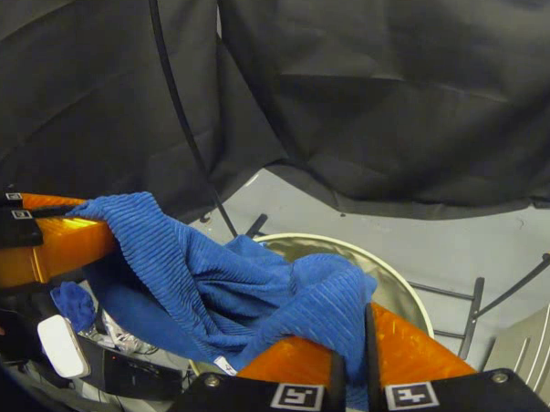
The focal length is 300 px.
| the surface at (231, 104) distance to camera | 99.7 centimeters |
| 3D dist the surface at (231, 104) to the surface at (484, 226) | 106.8 centimeters |
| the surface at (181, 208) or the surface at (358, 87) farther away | The surface at (181, 208) |
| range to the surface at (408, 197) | 100.9 centimeters |
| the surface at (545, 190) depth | 76.6 centimeters |
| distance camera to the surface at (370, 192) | 105.2 centimeters |
